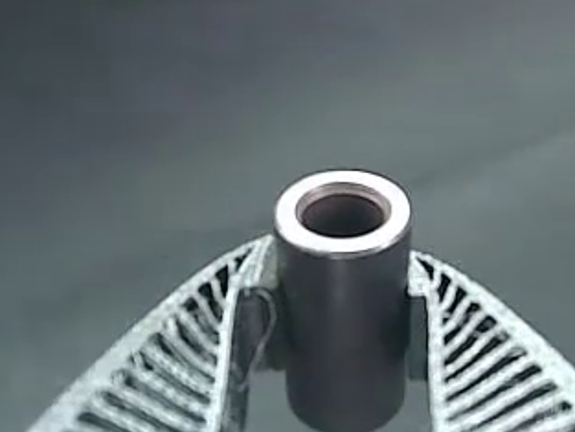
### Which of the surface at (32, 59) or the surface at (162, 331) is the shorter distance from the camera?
the surface at (162, 331)

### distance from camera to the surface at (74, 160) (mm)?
approx. 288 millimetres

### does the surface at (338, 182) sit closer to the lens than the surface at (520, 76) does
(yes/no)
yes

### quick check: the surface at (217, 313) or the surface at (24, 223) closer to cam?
the surface at (217, 313)

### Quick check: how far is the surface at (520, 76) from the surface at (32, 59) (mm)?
approx. 201 millimetres

